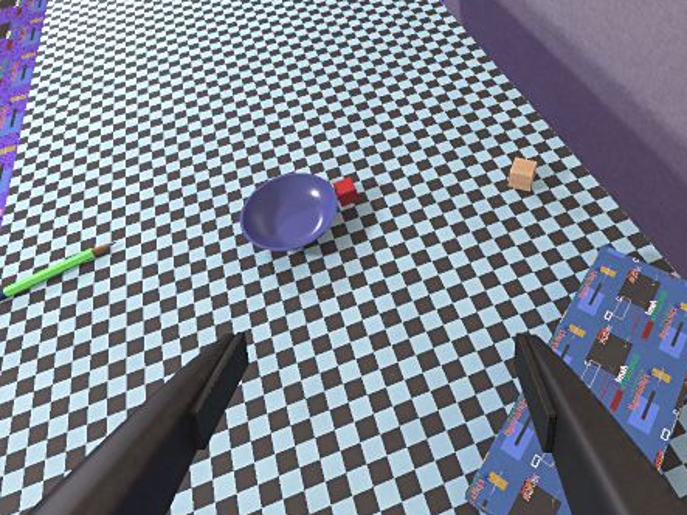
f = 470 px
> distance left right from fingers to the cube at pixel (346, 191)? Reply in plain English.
My estimate is 5.7 cm to the left.
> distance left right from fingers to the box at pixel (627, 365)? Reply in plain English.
My estimate is 17.5 cm to the right.
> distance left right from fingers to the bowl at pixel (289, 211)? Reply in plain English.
My estimate is 12.1 cm to the left.
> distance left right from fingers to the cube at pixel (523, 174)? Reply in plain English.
My estimate is 12.8 cm to the right.
